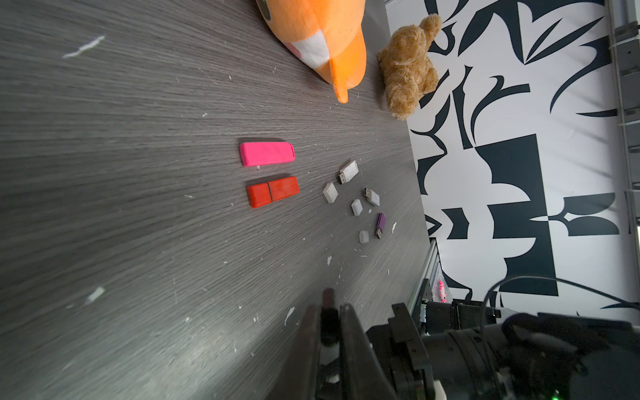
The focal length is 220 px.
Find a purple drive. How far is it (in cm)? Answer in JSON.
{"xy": [381, 215], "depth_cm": 39.7}
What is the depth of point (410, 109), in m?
0.440
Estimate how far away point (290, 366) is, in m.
0.063
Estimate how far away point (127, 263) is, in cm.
11.6
